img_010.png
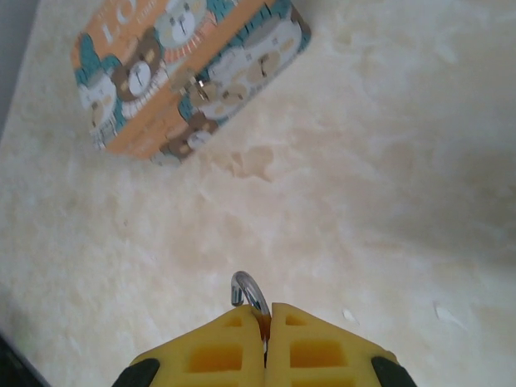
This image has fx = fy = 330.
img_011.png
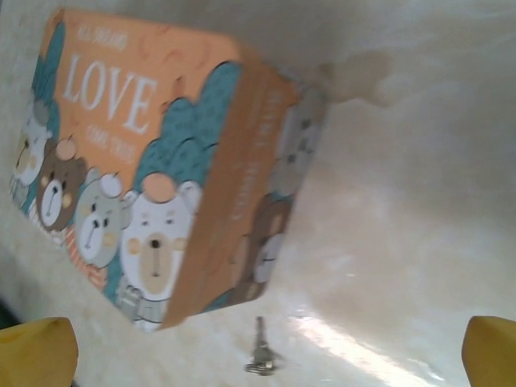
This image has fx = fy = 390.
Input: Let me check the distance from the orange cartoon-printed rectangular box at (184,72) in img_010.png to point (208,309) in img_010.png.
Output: 17.5 cm
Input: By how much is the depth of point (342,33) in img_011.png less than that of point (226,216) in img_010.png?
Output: 6.2 cm
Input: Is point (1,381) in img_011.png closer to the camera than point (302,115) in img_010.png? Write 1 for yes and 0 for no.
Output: 1
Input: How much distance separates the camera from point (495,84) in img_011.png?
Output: 15.4 cm
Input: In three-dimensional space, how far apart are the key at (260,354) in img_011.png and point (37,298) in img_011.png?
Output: 27.6 cm
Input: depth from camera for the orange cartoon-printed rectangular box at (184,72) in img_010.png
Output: 21.4 cm
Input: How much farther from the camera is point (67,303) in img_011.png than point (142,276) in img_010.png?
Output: 5.2 cm
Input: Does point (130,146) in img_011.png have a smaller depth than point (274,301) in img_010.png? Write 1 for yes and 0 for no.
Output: 1
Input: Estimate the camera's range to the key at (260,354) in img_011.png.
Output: 21.9 cm
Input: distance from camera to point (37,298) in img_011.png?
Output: 38.8 cm
